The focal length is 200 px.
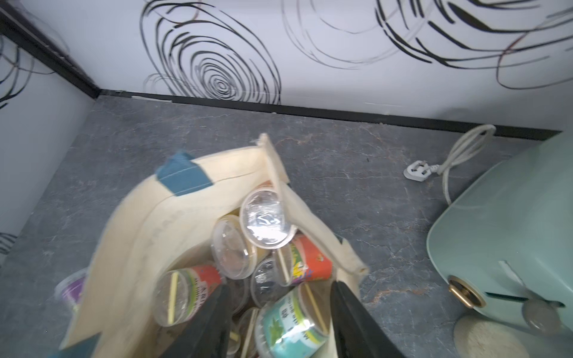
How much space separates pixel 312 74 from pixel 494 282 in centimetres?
38.1

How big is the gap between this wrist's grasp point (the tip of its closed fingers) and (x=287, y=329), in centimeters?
14.3

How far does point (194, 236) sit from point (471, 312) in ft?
1.310

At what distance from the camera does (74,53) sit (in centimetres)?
52.0

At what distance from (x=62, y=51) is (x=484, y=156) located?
0.980m

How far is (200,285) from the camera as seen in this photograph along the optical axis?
9.41 inches

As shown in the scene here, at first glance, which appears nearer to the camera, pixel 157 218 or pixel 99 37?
pixel 157 218

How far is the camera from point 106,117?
0.538 metres

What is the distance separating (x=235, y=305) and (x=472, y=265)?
0.291 m

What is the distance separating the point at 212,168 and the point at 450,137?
42.7 centimetres

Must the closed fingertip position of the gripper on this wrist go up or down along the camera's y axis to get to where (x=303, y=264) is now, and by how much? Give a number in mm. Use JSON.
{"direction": "down", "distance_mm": 40}

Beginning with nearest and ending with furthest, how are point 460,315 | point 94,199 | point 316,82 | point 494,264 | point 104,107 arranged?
point 494,264 → point 460,315 → point 316,82 → point 94,199 → point 104,107

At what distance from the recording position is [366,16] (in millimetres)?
287

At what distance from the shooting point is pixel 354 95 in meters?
0.410

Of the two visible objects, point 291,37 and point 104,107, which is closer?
point 291,37

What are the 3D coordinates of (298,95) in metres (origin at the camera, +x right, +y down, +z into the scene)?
(0.039, -0.172, 0.450)

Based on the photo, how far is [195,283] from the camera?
238 mm

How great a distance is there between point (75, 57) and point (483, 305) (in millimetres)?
953

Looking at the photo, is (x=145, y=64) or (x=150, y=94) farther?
(x=150, y=94)

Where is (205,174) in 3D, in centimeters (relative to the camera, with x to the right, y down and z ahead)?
(-7.2, -0.3, 19.0)

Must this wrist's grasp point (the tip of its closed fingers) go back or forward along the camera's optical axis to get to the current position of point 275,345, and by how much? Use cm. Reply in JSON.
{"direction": "forward", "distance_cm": 10.8}

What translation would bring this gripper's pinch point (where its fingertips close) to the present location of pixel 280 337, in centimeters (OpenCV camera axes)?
(-0.1, 10.1, 10.9)

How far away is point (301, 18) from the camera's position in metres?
0.312

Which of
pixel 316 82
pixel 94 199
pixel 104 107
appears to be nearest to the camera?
pixel 316 82

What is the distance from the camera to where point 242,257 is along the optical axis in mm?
248

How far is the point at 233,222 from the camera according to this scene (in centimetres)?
24.9

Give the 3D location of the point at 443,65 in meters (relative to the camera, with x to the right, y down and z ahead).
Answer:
(0.257, -0.165, 0.316)
